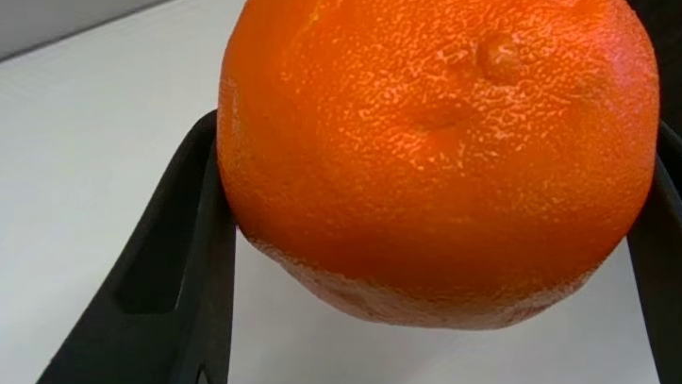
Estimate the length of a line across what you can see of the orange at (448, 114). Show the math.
Real span ~ 6.4 cm
Opposite edges: (219, 105), (657, 123)
Apparent span = sqrt((657 - 219)**2 + (123 - 105)**2) = 438 px
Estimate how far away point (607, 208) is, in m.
0.08
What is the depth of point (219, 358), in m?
0.09
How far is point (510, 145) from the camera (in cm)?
7.5
